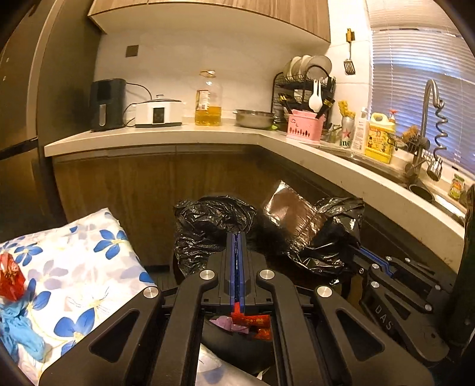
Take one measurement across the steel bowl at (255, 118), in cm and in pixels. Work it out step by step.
Real size ≈ 23.7 cm
Edges: (235, 117), (273, 121)
Apparent size = √((273 − 235)² + (121 − 117)²) = 38 px
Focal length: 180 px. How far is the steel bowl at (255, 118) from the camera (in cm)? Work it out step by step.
Depth = focal length × real size / apparent size = 180 × 23.7 / 38 = 112.3 cm
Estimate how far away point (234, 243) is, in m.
0.110
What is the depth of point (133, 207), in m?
0.715
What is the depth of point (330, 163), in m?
0.374
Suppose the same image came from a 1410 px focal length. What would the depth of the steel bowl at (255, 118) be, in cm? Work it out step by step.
Depth = focal length × real size / apparent size = 1410 × 23.7 / 38 = 879.4 cm
